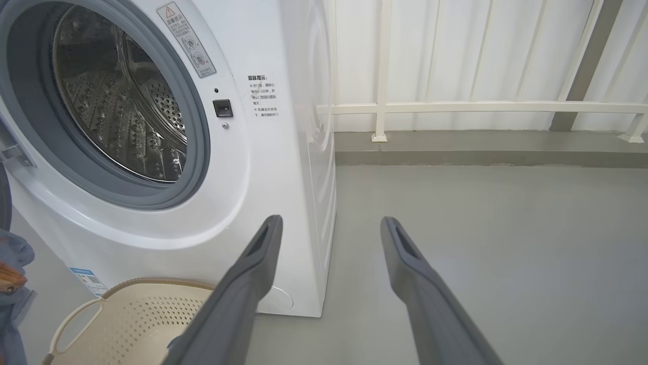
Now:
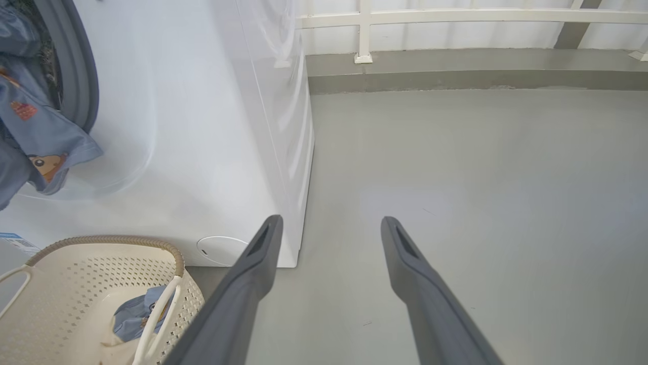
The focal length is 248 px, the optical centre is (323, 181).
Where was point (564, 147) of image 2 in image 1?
[562, 220]
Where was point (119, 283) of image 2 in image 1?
[166, 321]
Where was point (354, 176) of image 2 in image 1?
[371, 239]
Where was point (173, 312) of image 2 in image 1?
hidden
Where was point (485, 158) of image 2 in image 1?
[489, 228]
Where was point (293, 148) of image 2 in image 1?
[324, 214]
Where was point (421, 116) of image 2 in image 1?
[431, 188]
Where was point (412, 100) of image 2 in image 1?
[422, 173]
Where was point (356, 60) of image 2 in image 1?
[373, 139]
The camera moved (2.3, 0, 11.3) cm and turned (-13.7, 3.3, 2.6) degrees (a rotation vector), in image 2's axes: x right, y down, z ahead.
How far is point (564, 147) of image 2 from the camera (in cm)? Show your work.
Same point in image 1: (562, 220)
Lens distortion: too large to triangulate
Depth by eye ≈ 63.4 cm
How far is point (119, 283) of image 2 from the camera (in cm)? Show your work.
Same point in image 1: (166, 321)
Lens distortion: too large to triangulate
Depth by eye ≈ 45.7 cm
